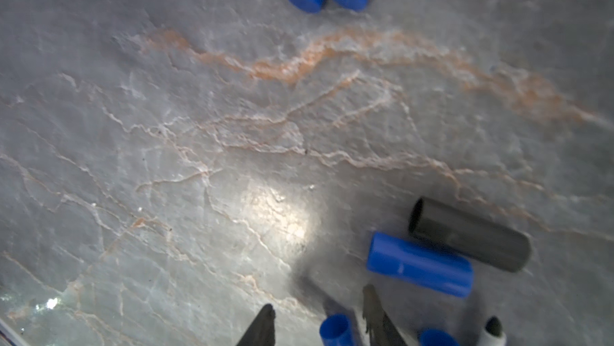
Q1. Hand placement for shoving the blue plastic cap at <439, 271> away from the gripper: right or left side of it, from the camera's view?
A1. left

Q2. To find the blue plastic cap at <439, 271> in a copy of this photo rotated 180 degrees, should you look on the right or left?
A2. left

